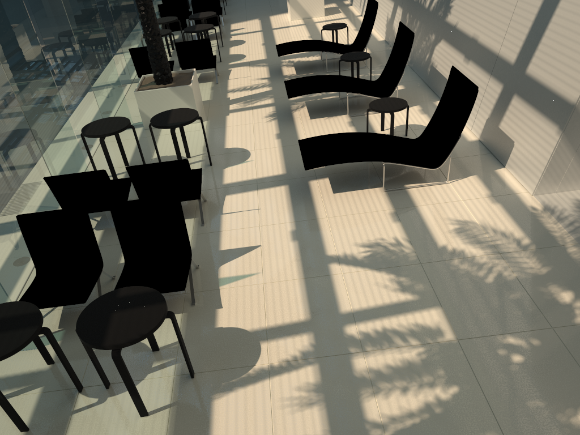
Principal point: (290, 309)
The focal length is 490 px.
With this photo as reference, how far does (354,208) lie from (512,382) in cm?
301

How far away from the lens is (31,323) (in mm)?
3768

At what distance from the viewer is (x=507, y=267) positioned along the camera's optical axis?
4.92 meters

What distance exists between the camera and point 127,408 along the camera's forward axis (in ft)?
13.3

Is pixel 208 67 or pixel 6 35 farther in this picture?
pixel 208 67

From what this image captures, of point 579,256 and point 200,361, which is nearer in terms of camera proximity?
point 200,361

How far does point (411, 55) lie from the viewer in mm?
9986

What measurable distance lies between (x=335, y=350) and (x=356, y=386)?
0.44 meters

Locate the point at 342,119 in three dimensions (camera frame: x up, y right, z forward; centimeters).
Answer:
(319, 88, 829)

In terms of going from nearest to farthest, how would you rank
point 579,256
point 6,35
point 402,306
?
point 402,306
point 579,256
point 6,35

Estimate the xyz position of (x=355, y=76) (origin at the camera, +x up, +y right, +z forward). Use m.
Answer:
(4.67, 1.32, 9.91)

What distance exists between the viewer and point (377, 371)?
13.4 ft

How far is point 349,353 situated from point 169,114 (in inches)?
186

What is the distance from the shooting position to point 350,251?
540cm

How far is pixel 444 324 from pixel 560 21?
153 inches

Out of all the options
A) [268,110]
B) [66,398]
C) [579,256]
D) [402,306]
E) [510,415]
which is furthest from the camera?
[268,110]

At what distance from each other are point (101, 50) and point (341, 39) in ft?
21.1

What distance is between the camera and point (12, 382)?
14.4 feet

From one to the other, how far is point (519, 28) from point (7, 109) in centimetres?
630

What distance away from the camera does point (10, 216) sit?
5.41 meters

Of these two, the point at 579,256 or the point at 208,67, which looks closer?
the point at 579,256

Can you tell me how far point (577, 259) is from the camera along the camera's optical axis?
4.91 meters

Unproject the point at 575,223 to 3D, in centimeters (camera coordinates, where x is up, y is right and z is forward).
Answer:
(94, 311, 538)
